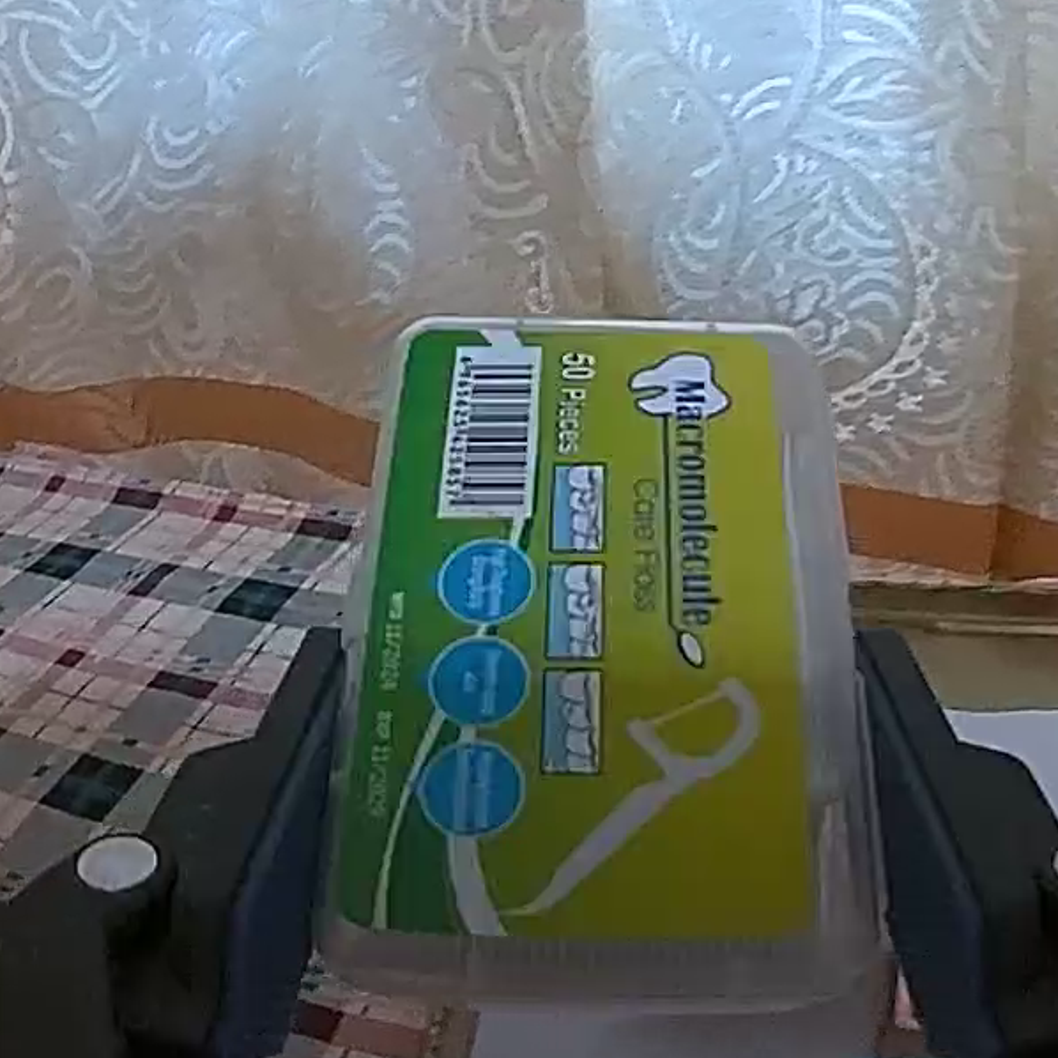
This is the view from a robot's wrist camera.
the green floss pick box at (598, 738) z distance from camera = 0.10 m.
the green floss pick box at (598, 738) - width = 0.05 m.
